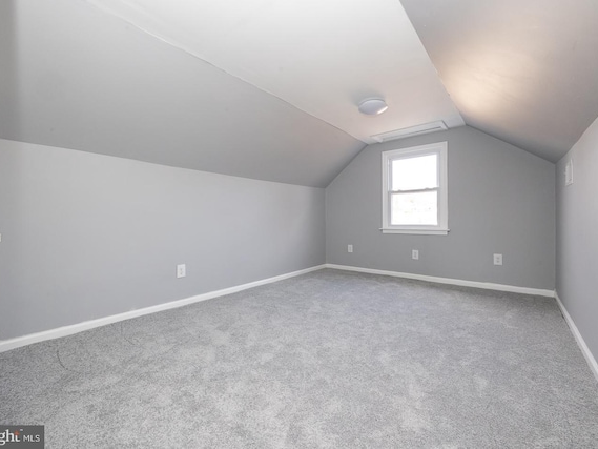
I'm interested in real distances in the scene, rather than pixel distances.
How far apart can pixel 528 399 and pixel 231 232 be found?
286cm

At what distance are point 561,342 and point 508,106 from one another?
5.66 feet

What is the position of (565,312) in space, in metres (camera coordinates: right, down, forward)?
(2.30, 0.76, 2.23)

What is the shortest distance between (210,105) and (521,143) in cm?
311

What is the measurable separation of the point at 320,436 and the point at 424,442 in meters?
0.41

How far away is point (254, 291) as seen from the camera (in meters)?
3.25

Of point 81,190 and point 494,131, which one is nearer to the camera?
point 81,190

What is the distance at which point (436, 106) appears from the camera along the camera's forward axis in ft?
8.92

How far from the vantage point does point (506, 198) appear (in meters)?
3.08

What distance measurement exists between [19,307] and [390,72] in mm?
3159

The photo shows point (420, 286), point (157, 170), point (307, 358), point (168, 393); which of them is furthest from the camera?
point (420, 286)

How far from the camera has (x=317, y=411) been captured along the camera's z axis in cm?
123

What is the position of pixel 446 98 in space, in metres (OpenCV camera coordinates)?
(1.41, -1.20, 2.51)

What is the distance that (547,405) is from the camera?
4.01ft

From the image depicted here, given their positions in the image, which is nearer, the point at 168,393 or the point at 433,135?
the point at 168,393

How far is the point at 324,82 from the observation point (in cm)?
223

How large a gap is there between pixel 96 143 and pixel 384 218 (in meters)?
3.49

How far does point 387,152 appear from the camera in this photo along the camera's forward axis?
400 centimetres

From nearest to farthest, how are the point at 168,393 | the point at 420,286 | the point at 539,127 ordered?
the point at 168,393 < the point at 539,127 < the point at 420,286

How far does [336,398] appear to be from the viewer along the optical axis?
4.34 ft

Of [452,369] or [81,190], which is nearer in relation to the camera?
[452,369]

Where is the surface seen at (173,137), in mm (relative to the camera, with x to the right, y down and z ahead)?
(-1109, -779, 2443)

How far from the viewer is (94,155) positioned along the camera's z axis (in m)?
2.24
